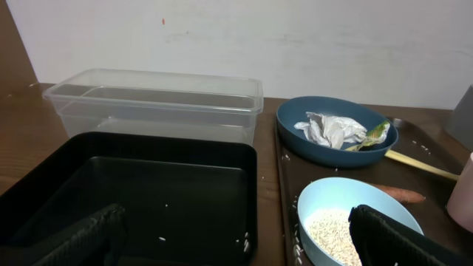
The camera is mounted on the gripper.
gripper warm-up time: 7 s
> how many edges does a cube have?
A cube has 12 edges.
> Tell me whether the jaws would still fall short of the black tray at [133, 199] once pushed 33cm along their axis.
No
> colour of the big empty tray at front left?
The tray is black.
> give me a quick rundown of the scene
A dark tabletop against a white wall holds an empty black tray at the left with a clear plastic bin behind it. To the right are a dark blue bowl with a crumpled white item in it and a light blue bowl with pale grains. An orange-brown carrot-like item and a light-coloured stick lie near the bowls, and a pinkish object is cut off at the right edge.
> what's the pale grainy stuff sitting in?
the light blue bowl
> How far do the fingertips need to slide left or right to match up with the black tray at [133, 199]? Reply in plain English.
13.3cm left.
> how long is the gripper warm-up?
7 s
